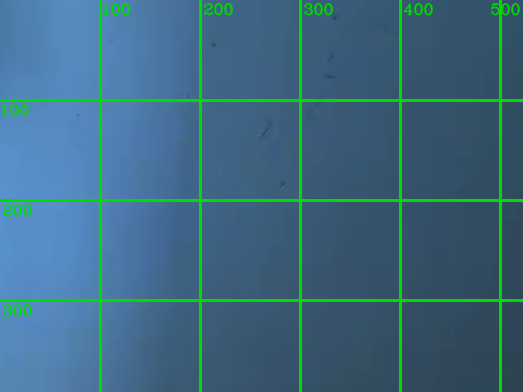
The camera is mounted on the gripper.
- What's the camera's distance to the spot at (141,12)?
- 522mm.
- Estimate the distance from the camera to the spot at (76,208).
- 545mm.
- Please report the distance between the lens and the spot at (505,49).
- 552mm.
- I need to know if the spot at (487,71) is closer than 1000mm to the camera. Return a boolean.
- True
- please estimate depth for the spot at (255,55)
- 535mm.
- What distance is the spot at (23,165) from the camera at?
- 534mm.
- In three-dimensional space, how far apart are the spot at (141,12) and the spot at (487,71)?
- 352mm.
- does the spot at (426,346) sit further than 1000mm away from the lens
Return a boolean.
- False
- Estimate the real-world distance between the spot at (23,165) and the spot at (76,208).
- 71mm.
